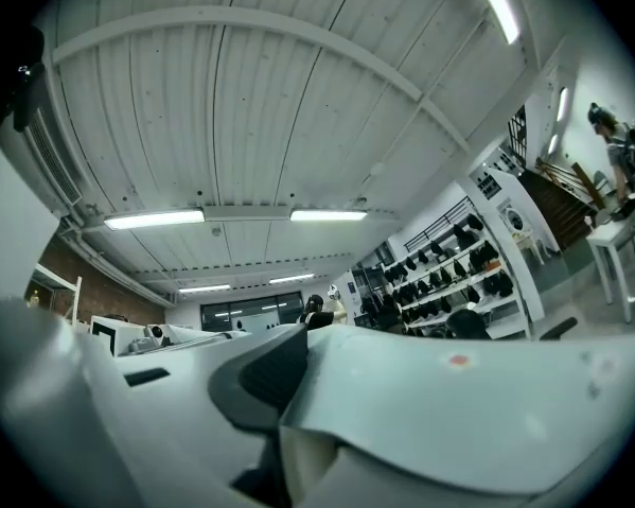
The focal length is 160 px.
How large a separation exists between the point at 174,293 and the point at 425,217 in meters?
10.65

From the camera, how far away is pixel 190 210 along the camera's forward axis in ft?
4.37

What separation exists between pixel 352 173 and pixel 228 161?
5.070 ft

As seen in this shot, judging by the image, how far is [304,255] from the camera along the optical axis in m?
3.95

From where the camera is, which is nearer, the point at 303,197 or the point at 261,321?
the point at 303,197

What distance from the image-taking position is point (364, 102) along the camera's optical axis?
114.4cm

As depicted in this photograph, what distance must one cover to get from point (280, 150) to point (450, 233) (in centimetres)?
255.8

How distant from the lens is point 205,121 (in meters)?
0.94

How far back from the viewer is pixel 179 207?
1616mm

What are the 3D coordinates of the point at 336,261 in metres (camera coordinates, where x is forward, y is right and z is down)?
(4.530, 0.545, 0.215)

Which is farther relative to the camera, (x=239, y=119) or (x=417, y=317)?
(x=417, y=317)

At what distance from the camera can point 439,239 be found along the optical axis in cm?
211.5

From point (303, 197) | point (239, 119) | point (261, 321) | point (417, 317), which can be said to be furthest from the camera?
point (261, 321)

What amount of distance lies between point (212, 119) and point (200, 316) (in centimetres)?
511.9

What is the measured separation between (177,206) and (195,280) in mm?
2573

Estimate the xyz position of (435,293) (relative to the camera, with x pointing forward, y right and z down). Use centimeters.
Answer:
(220.8, 190.2, 65.4)

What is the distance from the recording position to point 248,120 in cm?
108.0

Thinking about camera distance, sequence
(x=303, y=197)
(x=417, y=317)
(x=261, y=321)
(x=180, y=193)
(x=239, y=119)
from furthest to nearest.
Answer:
(x=261, y=321), (x=417, y=317), (x=303, y=197), (x=180, y=193), (x=239, y=119)

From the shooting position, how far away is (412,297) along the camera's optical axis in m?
2.64

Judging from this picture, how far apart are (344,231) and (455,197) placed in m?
6.13

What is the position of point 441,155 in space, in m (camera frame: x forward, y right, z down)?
(1.948, 2.045, -1.606)

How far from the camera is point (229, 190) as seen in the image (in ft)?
5.56

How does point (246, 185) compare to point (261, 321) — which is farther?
point (261, 321)
